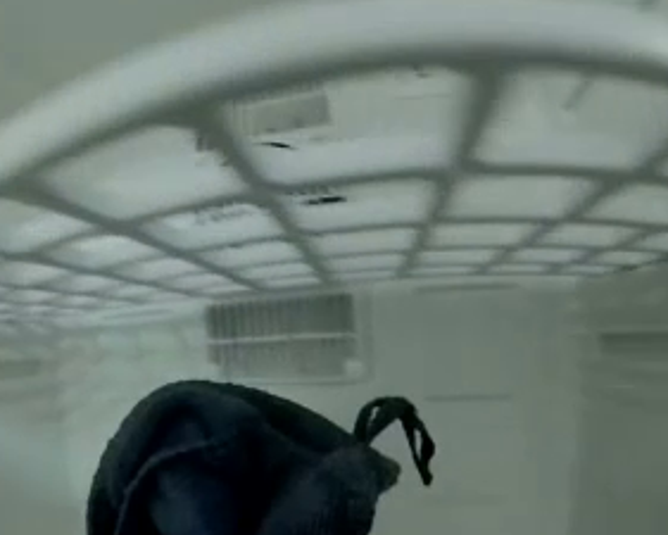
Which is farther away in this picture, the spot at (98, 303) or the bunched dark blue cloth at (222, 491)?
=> spot at (98, 303)
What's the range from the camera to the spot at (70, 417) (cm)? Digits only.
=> 20.4
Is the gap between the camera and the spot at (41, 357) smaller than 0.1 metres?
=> No
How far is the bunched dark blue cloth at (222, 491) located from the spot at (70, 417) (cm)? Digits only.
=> 22.1
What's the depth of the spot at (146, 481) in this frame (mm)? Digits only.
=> 69
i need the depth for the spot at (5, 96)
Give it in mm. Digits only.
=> 199
